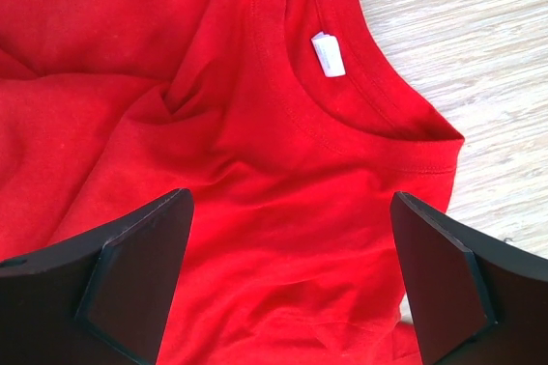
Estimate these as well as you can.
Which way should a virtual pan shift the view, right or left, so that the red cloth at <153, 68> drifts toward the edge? right
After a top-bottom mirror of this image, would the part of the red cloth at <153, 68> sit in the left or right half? left
